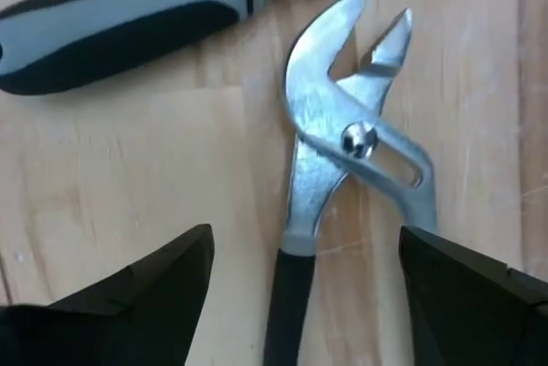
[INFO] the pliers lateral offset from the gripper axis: Right: 0.3 inches.
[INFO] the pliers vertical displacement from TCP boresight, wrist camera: Up: 1.6 inches.
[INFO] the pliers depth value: 4.3 inches.
